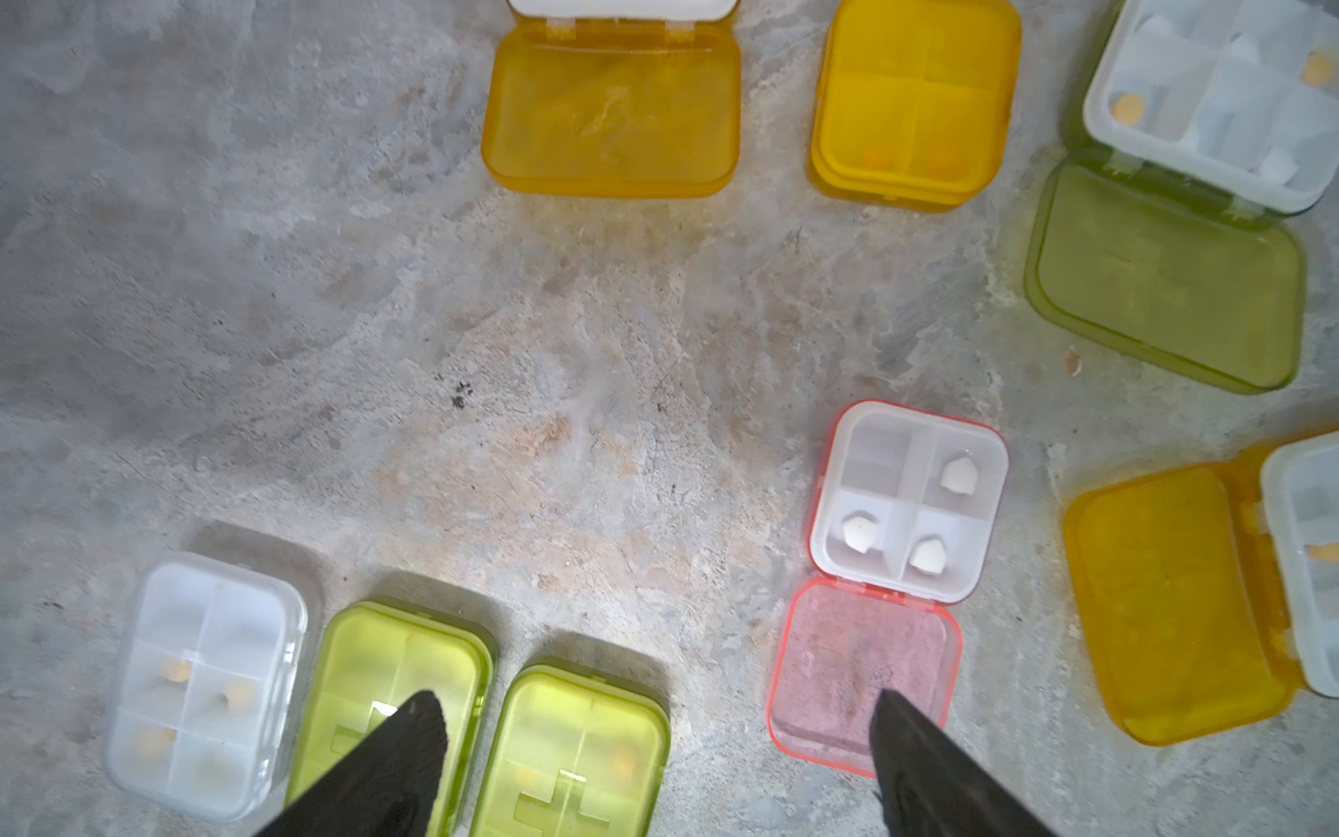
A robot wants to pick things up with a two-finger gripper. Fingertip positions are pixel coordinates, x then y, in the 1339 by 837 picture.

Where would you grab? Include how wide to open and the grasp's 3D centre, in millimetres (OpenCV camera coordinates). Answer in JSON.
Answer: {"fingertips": [[788, 488], [997, 532]], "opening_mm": 90, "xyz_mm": [104, 27, 201]}

